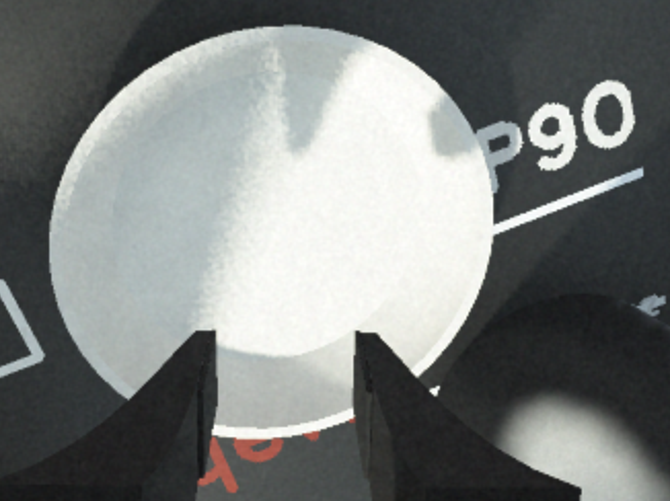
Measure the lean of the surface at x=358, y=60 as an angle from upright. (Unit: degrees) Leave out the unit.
32

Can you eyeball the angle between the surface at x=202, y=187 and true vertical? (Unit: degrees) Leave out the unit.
90

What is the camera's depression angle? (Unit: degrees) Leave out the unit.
62

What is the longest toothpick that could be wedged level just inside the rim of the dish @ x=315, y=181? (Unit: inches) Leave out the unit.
3

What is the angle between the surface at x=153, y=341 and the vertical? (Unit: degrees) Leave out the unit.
40

